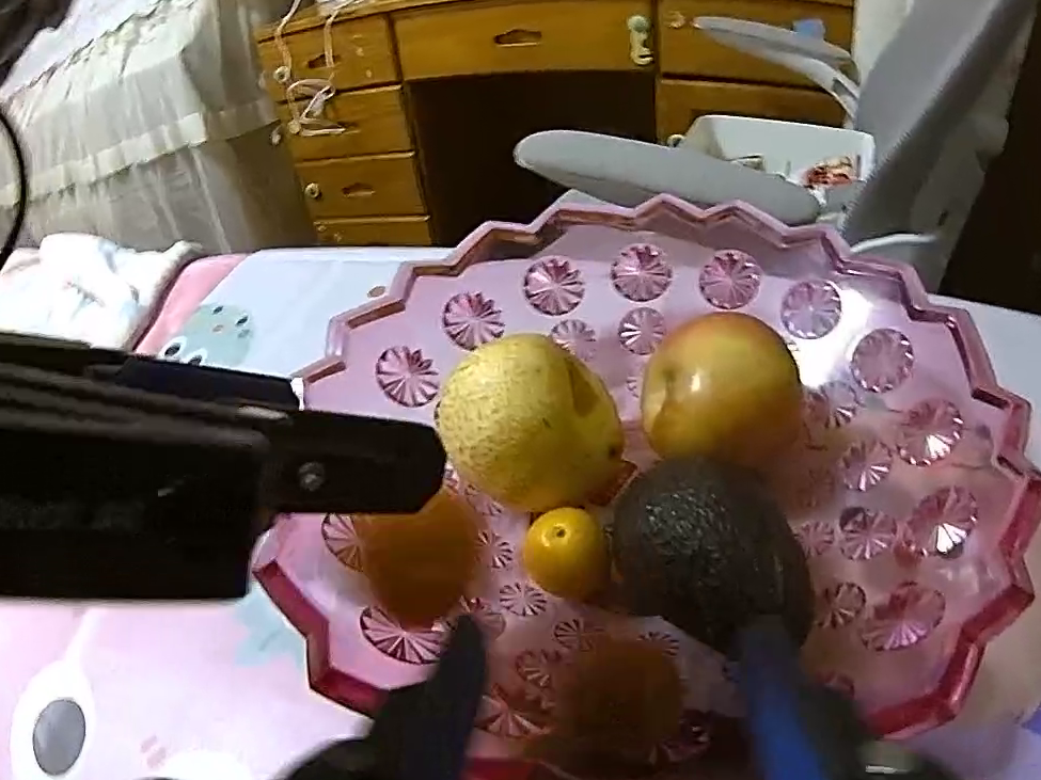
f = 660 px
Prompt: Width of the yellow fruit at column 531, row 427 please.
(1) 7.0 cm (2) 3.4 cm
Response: 1

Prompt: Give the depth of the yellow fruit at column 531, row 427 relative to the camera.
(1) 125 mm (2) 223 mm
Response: 2

